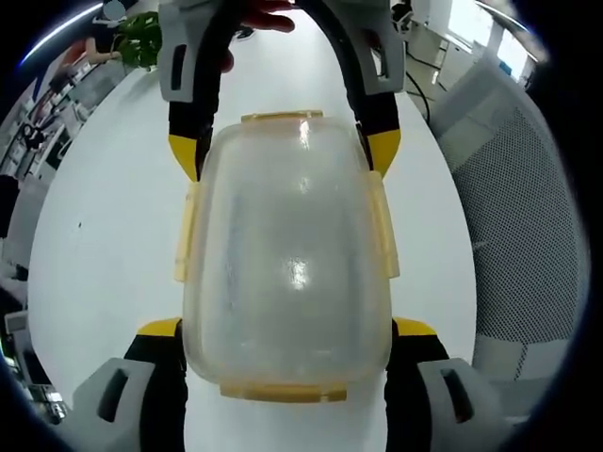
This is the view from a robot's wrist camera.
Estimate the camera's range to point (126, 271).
About 17.3 cm
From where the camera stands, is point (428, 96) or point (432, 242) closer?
Point (432, 242)
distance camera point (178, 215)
About 19.4 cm
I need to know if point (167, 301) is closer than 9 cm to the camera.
No
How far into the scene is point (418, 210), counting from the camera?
About 17.8 cm
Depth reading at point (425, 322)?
About 13.8 cm
